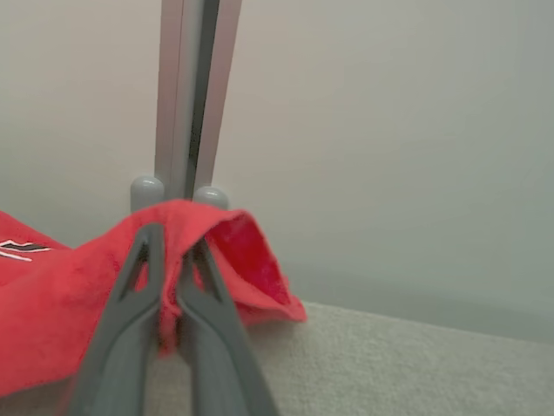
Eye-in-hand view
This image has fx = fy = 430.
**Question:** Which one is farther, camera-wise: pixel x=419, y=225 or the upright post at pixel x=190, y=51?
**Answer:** Of pixel x=419, y=225 and the upright post at pixel x=190, y=51, the one with the larger depth is pixel x=419, y=225.

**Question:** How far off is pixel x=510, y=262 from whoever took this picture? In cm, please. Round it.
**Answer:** Measured from the camera, pixel x=510, y=262 is 50 cm away.

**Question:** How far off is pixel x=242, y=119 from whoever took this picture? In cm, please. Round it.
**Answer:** Pixel x=242, y=119 has a depth from the camera of 41 cm.

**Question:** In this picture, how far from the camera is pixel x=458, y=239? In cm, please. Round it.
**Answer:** The distance from the camera to pixel x=458, y=239 is 49 cm.

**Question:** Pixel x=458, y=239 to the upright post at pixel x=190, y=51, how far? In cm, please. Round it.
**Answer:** The estimated distance from the upright post at pixel x=190, y=51 to pixel x=458, y=239 is 33 cm.

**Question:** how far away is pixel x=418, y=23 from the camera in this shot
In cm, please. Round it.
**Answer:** Pixel x=418, y=23 is at a depth of 37 cm.

